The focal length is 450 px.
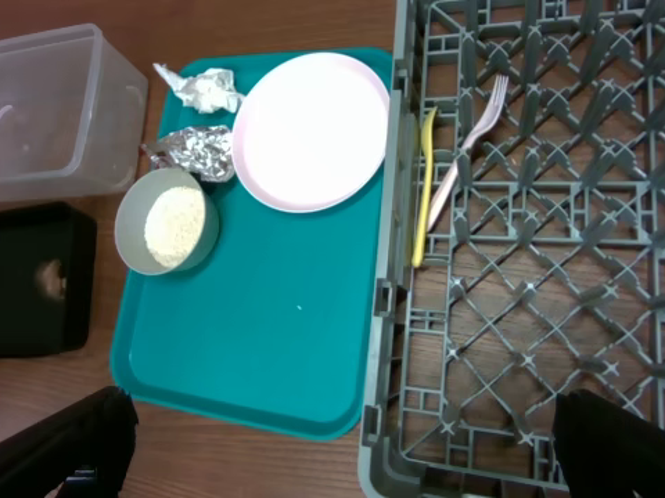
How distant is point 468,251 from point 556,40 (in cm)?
21.3

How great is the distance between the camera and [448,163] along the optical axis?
0.431 meters

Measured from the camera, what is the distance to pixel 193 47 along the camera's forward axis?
0.594 meters

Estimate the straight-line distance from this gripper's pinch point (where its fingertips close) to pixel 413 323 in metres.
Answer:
0.335

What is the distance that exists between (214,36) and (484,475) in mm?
586

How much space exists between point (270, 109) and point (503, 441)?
41.5 cm

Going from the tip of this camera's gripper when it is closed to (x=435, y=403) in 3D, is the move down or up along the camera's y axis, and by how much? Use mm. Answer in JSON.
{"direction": "down", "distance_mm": 104}

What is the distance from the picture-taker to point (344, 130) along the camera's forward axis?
1.607 ft

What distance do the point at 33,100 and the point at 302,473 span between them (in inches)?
24.99

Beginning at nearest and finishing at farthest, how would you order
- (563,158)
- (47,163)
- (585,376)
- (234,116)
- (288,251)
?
(585,376), (563,158), (288,251), (234,116), (47,163)

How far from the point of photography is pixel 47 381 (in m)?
0.556

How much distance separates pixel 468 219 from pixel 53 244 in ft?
1.719

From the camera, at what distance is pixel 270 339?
470 mm

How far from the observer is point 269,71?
0.541 metres

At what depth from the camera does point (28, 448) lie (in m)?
0.067

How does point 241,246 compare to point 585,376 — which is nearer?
point 585,376

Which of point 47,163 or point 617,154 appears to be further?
point 47,163

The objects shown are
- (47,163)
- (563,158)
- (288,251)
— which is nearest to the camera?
(563,158)

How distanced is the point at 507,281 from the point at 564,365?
0.276ft

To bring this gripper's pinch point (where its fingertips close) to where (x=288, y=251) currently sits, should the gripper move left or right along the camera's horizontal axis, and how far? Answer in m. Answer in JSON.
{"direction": "left", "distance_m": 0.049}

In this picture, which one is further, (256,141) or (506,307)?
(256,141)

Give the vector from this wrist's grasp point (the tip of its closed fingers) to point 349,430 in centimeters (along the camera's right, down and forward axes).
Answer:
(1.4, 13.5, 32.2)

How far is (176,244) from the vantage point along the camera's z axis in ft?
1.704

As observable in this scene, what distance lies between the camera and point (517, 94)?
433 mm

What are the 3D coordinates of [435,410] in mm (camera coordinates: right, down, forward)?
(92, 144, 398)

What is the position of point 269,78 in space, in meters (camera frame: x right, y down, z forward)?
(-0.072, -0.196, 0.515)

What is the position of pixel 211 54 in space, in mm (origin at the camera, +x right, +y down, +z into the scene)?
(-156, -252, 582)
